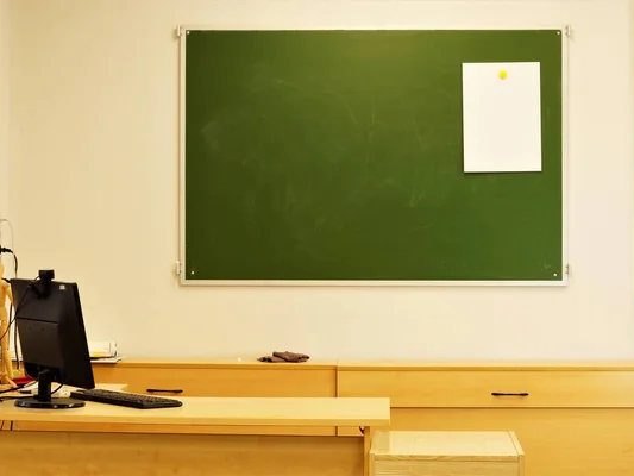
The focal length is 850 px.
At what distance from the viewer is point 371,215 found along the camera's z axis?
4539 mm

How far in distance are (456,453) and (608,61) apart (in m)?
2.50

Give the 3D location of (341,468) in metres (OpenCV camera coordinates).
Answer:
(0.09, 0.83, 3.09)

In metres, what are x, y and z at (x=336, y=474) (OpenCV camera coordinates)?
(0.07, 0.85, 3.09)

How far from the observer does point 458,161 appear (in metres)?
4.53

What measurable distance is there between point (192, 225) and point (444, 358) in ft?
4.98

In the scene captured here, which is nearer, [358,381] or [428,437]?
[428,437]

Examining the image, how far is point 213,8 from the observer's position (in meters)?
4.60

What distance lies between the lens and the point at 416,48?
179 inches

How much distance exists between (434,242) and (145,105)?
172cm

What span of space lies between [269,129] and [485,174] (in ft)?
3.86

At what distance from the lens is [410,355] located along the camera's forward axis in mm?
4523

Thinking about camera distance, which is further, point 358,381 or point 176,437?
point 358,381

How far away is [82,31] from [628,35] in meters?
2.93

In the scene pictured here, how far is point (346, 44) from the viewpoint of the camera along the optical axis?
455 centimetres

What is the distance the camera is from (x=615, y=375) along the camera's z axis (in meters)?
4.17

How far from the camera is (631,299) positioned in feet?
14.8

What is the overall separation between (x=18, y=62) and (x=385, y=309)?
240 cm

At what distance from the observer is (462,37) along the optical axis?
179 inches

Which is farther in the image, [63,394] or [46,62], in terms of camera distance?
[46,62]

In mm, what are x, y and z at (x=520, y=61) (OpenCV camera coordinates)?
(1078, -936, 4527)
